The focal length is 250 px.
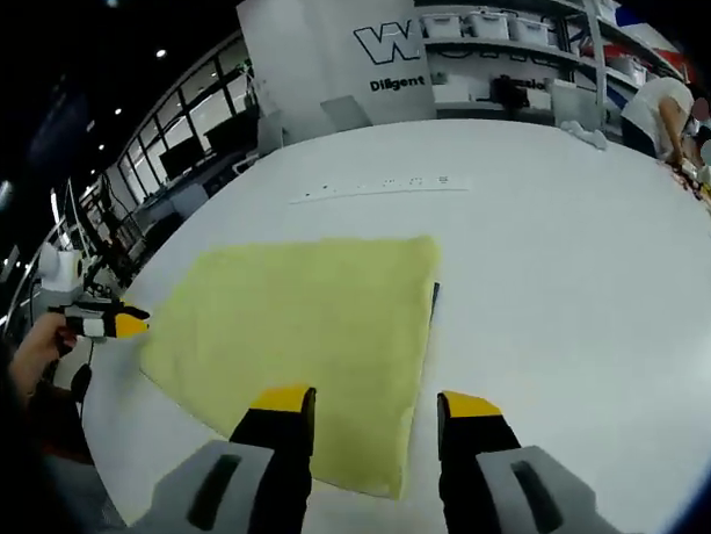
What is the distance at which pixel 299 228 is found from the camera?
330mm

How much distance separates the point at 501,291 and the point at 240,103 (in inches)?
152.23

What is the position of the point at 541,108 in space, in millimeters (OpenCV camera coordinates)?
(1418, -1293, 1199)

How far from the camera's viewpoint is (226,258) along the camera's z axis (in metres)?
0.327

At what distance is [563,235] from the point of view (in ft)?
0.633

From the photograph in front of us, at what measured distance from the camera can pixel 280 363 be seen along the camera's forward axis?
17.3 cm

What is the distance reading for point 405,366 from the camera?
14.8 cm

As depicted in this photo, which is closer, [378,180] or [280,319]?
[280,319]

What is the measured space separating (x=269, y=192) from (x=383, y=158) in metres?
0.256

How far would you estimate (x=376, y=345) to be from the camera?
6.52 inches

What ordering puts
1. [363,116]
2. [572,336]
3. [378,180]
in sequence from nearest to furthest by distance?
[572,336]
[378,180]
[363,116]

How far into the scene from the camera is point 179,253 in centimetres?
43.1

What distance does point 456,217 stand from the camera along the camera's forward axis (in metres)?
0.259

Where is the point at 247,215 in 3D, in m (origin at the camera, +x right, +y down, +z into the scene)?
(-0.211, -0.102, 0.439)

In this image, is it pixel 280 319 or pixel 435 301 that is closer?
pixel 435 301

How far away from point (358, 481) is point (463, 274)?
0.175 meters

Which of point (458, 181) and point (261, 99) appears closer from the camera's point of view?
point (458, 181)

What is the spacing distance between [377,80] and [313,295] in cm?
252.6

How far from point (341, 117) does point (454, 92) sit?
865 millimetres

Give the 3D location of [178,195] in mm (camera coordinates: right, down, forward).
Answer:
(-1692, -699, 1807)

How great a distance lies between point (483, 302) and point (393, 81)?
2.522 m

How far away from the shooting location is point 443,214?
268mm

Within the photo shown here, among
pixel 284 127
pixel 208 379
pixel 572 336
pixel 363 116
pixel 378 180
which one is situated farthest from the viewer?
pixel 284 127
